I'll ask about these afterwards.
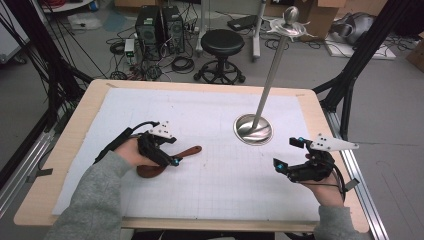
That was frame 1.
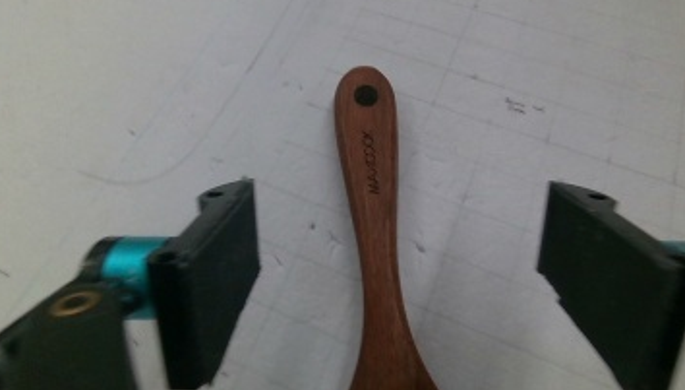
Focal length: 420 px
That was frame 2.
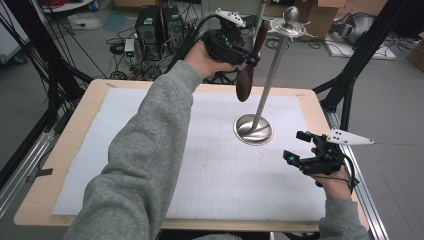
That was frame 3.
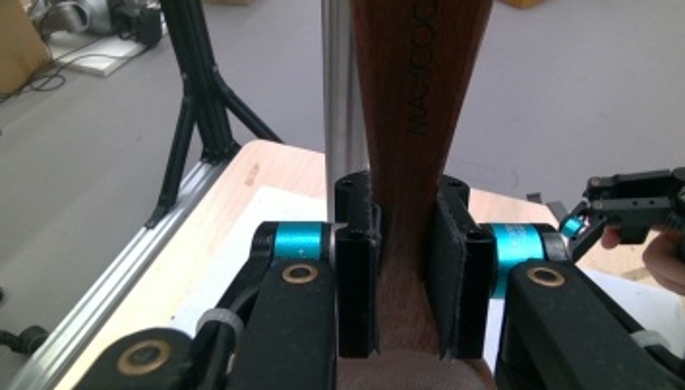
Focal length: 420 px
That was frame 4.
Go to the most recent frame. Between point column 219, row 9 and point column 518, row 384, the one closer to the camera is point column 518, row 384.
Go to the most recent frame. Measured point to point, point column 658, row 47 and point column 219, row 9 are 2.388 metres apart.
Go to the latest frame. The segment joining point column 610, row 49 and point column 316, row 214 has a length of 2.234 metres.
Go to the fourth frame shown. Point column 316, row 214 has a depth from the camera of 0.521 metres.
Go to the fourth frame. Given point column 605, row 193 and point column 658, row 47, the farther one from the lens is point column 658, row 47.
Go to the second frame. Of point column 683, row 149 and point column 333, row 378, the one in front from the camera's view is point column 333, row 378.
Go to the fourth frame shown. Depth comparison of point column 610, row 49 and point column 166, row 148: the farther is point column 610, row 49.
